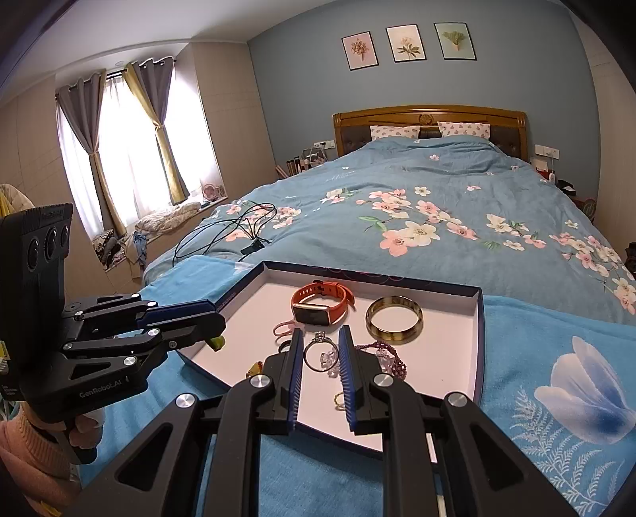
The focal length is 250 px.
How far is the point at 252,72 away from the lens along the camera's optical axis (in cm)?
208.6

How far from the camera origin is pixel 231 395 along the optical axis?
70 mm

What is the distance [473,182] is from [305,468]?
1190 millimetres

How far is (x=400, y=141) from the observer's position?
1610mm

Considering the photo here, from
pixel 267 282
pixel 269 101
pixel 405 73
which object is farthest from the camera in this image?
pixel 269 101

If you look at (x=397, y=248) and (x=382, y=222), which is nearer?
(x=397, y=248)

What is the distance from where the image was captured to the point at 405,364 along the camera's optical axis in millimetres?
204

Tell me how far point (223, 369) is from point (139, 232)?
2173 millimetres

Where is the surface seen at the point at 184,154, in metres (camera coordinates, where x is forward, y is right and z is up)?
(2.065, -1.422, 1.271)

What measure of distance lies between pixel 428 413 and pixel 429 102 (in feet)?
7.571

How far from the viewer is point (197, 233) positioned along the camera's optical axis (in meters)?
0.938

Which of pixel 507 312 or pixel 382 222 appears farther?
pixel 382 222

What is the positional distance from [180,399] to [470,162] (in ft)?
5.446

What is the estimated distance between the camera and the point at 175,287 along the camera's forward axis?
1.345 ft

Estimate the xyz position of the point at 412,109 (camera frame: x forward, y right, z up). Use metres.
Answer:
(1.619, 0.789, 1.416)

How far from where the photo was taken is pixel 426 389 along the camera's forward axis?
0.582 ft

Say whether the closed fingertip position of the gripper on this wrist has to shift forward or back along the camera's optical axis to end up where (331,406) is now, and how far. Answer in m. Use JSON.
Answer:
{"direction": "forward", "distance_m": 0.055}

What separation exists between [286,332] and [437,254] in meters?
0.343

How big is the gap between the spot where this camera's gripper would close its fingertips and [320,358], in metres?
0.109

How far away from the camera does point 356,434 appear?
0.220 feet

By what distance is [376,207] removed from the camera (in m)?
0.621

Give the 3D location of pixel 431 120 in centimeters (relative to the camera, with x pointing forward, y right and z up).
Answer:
(157.0, 93.2, 128.1)

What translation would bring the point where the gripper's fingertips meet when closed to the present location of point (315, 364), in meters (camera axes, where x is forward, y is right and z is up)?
(0.097, -0.005, -0.049)

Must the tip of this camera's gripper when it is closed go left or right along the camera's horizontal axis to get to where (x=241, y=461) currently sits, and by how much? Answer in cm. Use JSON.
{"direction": "left", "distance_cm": 2.1}

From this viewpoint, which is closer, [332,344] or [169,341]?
[169,341]

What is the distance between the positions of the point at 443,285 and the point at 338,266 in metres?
0.281

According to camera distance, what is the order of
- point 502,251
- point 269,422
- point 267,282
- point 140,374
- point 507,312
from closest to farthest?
point 269,422, point 140,374, point 507,312, point 267,282, point 502,251
